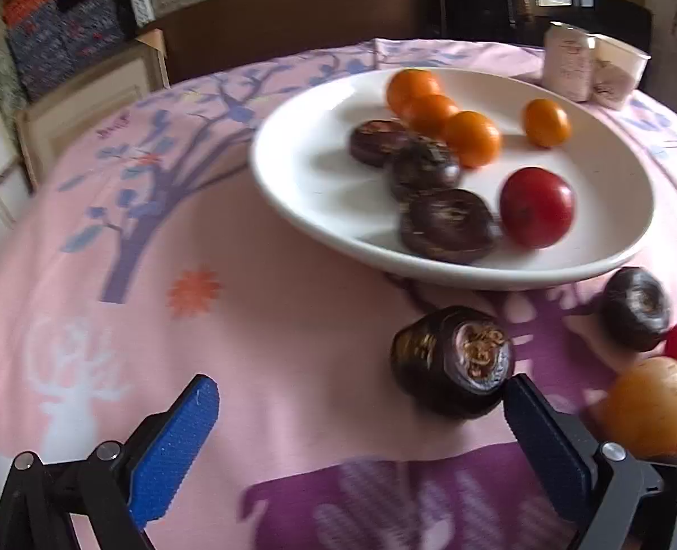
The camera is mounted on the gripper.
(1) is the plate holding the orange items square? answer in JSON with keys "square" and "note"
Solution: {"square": false, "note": "the plate has a rounded rim, not square"}
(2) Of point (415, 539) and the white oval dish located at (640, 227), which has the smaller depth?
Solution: Point (415, 539) is nearer the lens.
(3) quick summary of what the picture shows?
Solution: A two-fingered gripper is over a table with a patterned cloth, next to a dark round item, with a plate of small fruit or vegetables behind it.
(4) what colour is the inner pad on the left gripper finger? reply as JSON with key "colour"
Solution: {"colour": "blue"}
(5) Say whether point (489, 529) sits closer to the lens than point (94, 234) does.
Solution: yes
